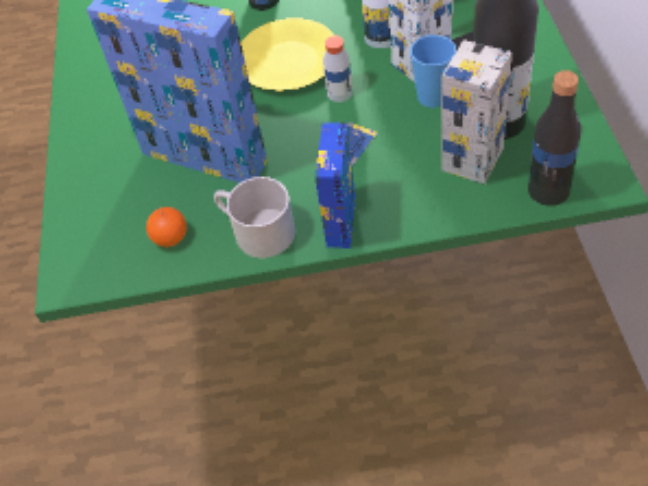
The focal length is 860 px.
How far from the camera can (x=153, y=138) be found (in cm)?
137.4

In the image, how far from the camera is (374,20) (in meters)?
1.47

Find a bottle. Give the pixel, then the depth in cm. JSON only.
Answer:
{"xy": [509, 33], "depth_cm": 119.2}

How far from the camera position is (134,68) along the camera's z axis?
48.85 inches

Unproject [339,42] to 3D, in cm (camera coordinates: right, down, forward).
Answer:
(2.5, -32.4, 137.1)

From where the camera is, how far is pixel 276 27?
5.106ft

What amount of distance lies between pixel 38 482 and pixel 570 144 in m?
1.43

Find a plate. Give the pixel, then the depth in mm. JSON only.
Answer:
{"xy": [286, 53], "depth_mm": 1534}

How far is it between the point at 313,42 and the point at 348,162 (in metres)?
0.41

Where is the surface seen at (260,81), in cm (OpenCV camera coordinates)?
(-11.0, -28.2, 148.3)

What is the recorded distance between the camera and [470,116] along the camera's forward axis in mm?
1220

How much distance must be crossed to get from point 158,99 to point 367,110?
36.2cm

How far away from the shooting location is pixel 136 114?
4.391 ft

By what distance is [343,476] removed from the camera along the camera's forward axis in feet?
6.32

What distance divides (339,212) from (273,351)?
3.166 feet

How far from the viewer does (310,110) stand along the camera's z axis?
1.45 metres

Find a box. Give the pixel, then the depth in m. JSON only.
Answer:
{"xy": [474, 110], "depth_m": 1.205}
